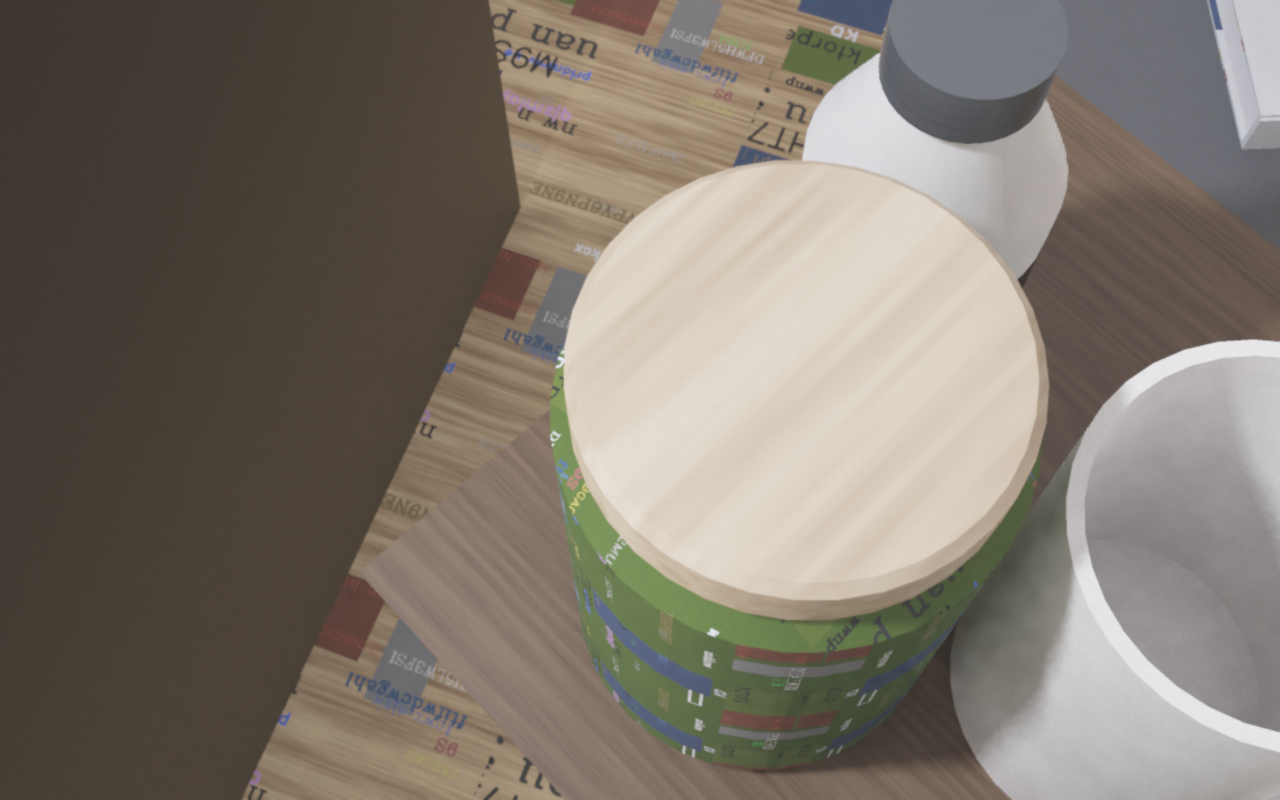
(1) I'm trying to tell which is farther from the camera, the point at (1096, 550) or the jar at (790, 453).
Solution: point at (1096, 550)
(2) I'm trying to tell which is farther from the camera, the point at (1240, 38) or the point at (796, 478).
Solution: point at (1240, 38)
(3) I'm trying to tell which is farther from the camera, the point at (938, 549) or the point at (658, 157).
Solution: point at (658, 157)
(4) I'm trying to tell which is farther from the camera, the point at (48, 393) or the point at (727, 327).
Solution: point at (48, 393)
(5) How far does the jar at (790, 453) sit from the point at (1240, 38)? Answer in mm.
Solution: 250
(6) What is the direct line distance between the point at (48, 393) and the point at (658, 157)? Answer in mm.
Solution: 771
